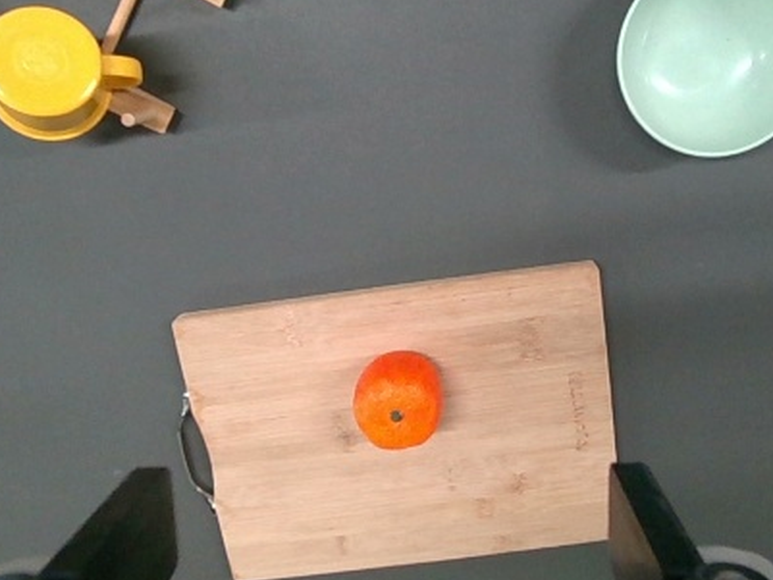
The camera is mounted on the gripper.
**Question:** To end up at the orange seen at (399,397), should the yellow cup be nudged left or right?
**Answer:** right

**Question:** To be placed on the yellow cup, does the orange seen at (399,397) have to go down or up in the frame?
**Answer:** up

